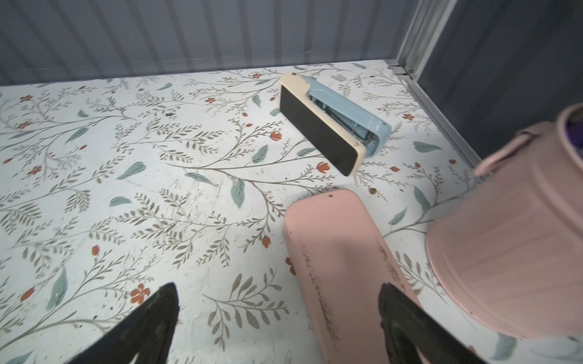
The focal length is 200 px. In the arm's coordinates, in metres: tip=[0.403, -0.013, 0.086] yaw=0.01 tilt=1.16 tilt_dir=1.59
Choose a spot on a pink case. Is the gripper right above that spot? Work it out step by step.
Pink case: at (343, 259)
Spot straight below the gripper: (284, 320)
Error right in the picture ~ 0.043 m
Error up in the picture ~ 0.031 m
Picture right, in the arm's axes = (cos(yaw), sin(yaw)) = (cos(0.01), sin(0.01)) = (1.000, 0.010)
Picture up, in the arm's axes = (-sin(yaw), cos(yaw)) = (-0.010, 1.000)
Move = error right * picture right + error up * picture up = 0.043 * (1.000, 0.010) + 0.031 * (-0.010, 1.000) = (0.043, 0.031) m
Goal = tip + move = (0.403, -0.013) + (0.043, 0.031) = (0.446, 0.018) m
Length of the move = sqrt(0.043**2 + 0.031**2) = 0.053 m
Lined up (within 0.02 m)? 0.053 >= 0.02, so no
